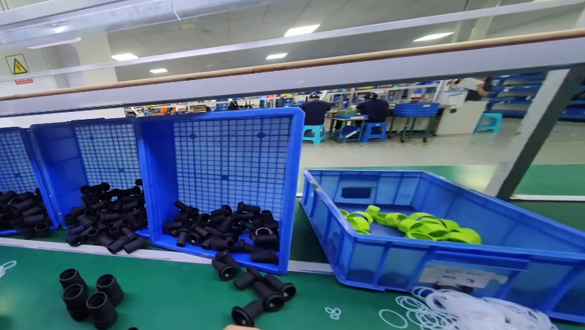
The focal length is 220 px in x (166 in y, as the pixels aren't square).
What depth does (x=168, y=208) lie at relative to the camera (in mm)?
598

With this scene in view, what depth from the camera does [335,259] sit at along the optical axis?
2.074 feet

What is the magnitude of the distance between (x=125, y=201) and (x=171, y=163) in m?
0.27

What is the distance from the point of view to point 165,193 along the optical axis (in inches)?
22.44

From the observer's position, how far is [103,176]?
0.62 meters

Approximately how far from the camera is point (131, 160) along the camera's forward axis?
62.1cm

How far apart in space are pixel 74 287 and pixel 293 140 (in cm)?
56.3

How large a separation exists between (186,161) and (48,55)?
196.6 cm

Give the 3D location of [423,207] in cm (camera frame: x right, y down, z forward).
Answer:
(38.5, 18.7, 104.8)

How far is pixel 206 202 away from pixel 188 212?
7.0cm

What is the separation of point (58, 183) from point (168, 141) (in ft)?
1.45

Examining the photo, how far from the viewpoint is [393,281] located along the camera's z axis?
60.4cm

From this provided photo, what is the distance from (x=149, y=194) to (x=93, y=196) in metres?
0.33

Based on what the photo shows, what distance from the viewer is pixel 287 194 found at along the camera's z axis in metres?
0.49

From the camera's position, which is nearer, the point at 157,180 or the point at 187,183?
the point at 157,180

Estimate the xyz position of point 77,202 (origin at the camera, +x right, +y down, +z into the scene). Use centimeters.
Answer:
(-71.0, 18.3, 55.9)

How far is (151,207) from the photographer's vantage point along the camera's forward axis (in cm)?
50.5

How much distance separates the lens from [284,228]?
0.52 m

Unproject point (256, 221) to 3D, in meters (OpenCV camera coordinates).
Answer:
(-0.086, 0.205, 0.647)
